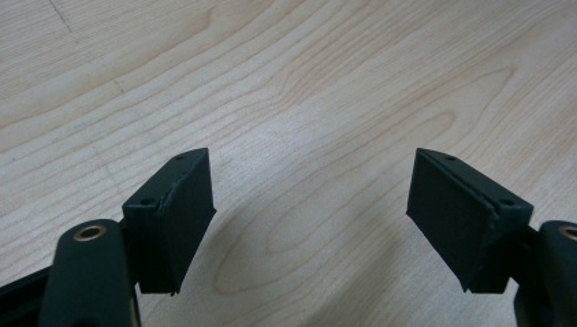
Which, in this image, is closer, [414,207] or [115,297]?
[115,297]

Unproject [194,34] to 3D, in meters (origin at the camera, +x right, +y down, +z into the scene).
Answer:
(-0.050, -0.069, 0.158)

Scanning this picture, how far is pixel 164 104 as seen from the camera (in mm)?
136

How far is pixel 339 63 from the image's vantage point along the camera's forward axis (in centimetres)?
15.0

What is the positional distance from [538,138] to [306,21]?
126mm

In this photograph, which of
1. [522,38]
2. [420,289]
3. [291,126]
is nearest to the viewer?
[420,289]

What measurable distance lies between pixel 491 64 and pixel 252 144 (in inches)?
5.08

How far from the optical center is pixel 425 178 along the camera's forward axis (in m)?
0.085

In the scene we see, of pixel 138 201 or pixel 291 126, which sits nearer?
pixel 138 201

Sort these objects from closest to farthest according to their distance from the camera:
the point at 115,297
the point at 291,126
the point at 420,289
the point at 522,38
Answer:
the point at 115,297 < the point at 420,289 < the point at 291,126 < the point at 522,38

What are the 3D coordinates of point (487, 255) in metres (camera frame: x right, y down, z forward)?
(0.044, 0.020, 0.064)

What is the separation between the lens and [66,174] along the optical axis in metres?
0.118

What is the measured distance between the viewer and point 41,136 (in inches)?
4.99

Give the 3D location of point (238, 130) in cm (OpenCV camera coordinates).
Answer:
(-2.2, -1.4, 12.9)

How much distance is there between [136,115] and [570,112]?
20.0 cm

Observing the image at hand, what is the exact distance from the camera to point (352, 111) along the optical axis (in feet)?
0.444

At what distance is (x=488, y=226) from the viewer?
0.063 metres

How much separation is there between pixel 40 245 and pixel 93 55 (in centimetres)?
9.6

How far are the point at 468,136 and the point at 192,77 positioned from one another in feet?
0.427

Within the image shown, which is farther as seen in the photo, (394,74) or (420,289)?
(394,74)

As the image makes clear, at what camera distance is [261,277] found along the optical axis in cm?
10.1

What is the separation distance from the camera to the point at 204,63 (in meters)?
0.148

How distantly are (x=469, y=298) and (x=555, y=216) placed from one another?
5.1 cm
